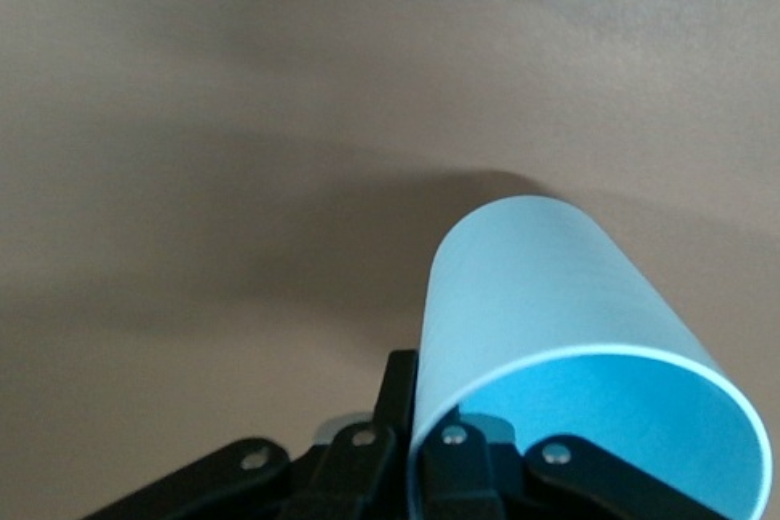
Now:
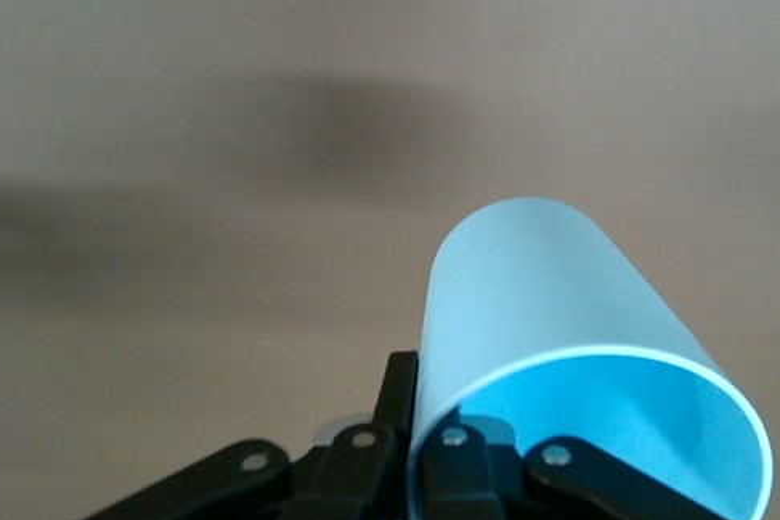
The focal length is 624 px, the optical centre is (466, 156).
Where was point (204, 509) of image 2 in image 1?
on the gripper
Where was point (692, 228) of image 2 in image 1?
hidden
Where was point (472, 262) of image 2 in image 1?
moved
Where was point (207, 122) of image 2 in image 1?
out of view
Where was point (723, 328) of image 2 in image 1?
out of view
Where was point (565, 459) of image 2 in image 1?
on the gripper
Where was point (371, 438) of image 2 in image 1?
on the gripper
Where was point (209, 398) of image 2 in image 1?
out of view
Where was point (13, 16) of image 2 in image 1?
out of view
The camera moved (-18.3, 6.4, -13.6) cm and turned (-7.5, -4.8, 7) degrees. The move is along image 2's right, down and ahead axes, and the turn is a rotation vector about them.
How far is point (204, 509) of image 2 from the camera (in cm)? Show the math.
Match in image 1: it moves with the camera, so can't triangulate
Depth by eye ≈ 9.7 cm
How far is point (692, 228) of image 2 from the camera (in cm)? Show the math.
Match in image 1: hidden, so can't triangulate
Depth by eye ≈ 40.1 cm
